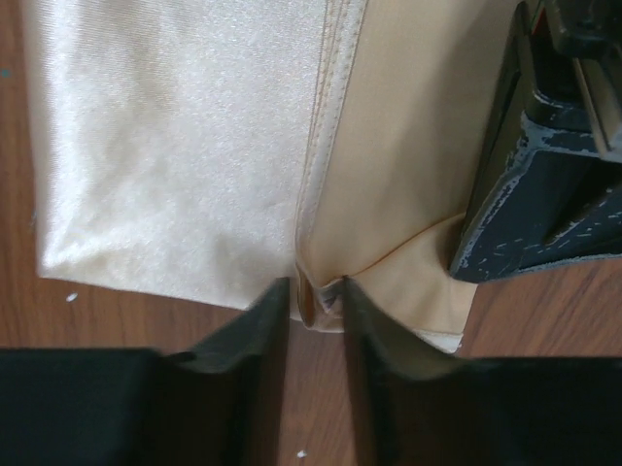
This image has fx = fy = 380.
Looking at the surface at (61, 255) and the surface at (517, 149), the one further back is the surface at (61, 255).
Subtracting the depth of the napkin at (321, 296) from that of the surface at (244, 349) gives -0.077 m.
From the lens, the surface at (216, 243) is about 0.155 m away.
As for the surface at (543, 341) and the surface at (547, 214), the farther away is the surface at (543, 341).
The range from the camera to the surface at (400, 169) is 0.139 m.
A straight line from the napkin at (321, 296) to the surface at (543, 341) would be 0.105 m long.
